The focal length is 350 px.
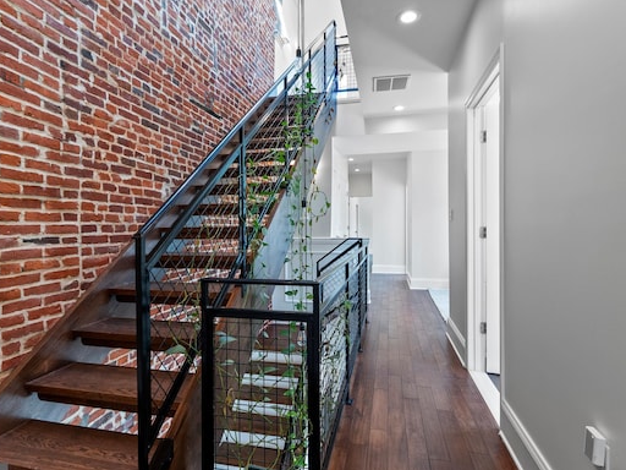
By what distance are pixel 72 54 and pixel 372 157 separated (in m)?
5.92

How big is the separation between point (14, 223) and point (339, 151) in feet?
18.2

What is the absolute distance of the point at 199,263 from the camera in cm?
253

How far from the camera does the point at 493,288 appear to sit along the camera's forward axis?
2828mm

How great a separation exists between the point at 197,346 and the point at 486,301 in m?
2.23

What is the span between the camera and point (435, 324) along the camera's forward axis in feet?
14.0

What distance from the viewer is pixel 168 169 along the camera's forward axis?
2883mm

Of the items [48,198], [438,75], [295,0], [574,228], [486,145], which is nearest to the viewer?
[574,228]

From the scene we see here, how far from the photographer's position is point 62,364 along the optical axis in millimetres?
1961

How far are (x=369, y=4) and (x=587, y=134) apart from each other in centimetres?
206

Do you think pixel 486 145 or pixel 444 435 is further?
pixel 486 145

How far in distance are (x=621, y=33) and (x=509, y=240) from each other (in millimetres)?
1143

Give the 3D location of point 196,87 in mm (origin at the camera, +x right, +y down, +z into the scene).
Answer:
(-1076, -1363, 3226)

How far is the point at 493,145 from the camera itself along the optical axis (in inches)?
110

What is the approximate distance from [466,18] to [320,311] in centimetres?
266

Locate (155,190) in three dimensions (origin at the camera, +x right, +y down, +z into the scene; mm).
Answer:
(-1227, -351, 2748)

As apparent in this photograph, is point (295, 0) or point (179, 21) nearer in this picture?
point (179, 21)

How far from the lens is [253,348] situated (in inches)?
76.7

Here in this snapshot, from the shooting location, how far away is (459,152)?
3219 millimetres

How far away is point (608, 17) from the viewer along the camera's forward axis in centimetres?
107

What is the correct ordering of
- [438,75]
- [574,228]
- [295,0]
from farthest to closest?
[295,0] > [438,75] > [574,228]

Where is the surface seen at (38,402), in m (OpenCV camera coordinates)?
(-1.41, 0.86, 1.83)

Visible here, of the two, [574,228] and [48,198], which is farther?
[48,198]
